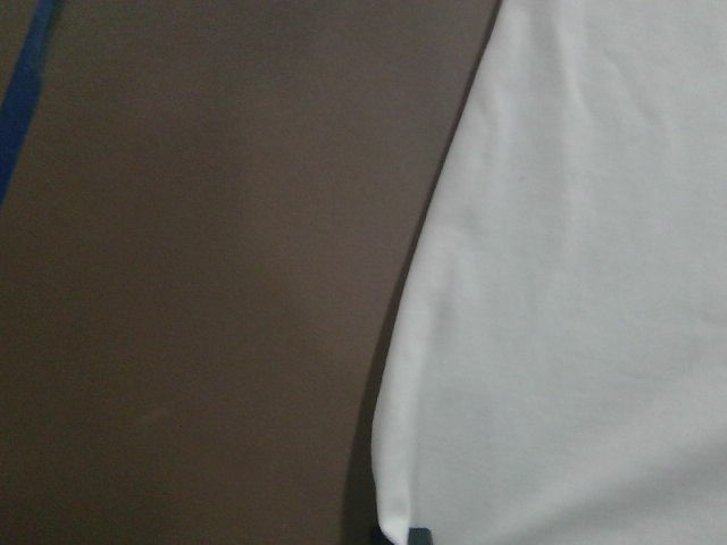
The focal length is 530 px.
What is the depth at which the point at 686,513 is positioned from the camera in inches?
6.04

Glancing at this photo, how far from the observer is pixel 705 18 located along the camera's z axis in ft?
0.526

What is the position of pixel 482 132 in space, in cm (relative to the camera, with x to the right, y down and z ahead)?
(3.5, -4.3, 15.8)

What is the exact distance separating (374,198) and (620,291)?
0.078m

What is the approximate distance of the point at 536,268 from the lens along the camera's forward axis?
15.7 centimetres

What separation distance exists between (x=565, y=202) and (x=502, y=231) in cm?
2.1

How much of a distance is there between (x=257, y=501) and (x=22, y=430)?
0.235 ft

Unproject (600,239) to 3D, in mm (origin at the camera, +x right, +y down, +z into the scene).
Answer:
(70, -11, 157)

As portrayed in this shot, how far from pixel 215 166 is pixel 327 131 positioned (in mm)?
35

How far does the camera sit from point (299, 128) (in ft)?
0.518

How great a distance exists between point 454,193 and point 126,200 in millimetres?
97

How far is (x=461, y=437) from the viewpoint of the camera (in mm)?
154

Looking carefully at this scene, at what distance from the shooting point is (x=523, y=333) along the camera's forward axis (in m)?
0.156

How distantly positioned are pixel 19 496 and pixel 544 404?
0.155 metres

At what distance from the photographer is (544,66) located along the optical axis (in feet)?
0.522

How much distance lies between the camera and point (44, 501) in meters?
0.153

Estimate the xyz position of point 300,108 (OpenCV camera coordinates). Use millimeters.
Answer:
(-19, -50, 158)

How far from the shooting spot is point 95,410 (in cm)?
15.4
